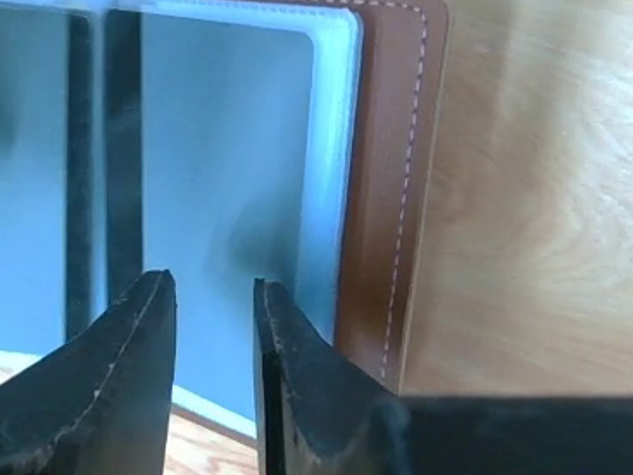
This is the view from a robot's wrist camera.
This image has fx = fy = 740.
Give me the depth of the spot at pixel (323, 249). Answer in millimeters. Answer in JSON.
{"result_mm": 154}
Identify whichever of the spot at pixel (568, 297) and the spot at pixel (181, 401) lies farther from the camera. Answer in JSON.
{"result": "spot at pixel (181, 401)"}
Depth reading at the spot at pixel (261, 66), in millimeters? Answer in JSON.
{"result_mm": 147}
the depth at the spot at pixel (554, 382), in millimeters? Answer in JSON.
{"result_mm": 163}
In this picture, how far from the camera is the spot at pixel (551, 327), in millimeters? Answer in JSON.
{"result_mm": 160}
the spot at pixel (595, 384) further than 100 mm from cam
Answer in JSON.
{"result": true}
